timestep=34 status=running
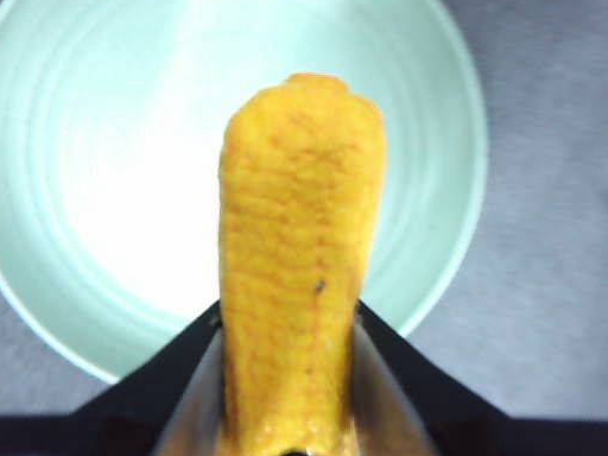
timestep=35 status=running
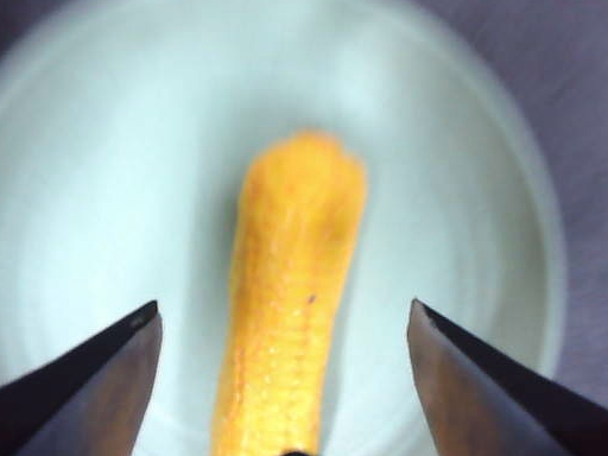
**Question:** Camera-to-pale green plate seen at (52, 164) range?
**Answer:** 17.5 centimetres

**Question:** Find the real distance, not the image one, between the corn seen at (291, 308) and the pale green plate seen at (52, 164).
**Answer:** 9.3 centimetres

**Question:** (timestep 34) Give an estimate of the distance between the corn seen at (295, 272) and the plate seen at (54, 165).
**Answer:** 15.1 centimetres

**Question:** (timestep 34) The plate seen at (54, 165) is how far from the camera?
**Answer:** 21.3 centimetres

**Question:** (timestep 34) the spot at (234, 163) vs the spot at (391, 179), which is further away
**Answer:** The spot at (391, 179)

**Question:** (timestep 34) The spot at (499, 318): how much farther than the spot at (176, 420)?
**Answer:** 19.6 centimetres

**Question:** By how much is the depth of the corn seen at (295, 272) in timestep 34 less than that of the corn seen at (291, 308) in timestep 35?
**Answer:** 5.6 centimetres

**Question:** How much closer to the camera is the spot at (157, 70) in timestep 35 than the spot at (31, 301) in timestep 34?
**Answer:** 3.6 centimetres

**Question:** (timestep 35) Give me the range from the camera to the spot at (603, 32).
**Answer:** 21.4 centimetres

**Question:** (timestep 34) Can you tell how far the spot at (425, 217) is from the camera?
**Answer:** 24.3 centimetres

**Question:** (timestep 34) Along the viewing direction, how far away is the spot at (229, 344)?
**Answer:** 11.0 centimetres

